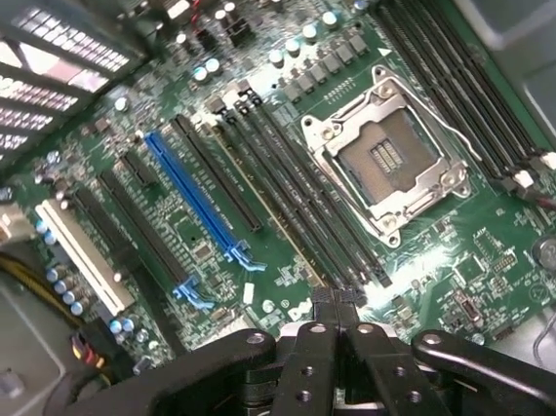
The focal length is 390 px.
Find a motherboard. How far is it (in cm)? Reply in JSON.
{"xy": [337, 138], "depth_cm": 24.6}
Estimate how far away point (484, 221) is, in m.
0.252
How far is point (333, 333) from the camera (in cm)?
10.8
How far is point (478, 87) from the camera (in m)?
0.245
